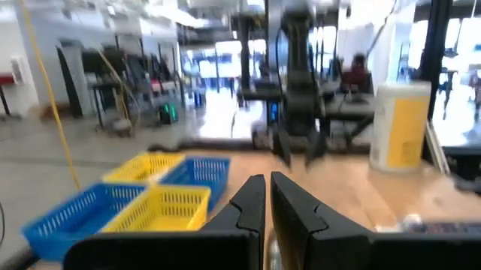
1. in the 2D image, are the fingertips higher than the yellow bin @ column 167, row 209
yes
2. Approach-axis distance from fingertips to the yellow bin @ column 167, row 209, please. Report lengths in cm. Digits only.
27.2
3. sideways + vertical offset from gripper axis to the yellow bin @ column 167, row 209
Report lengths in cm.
left: 14.6, then down: 21.8
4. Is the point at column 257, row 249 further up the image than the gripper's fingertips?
no
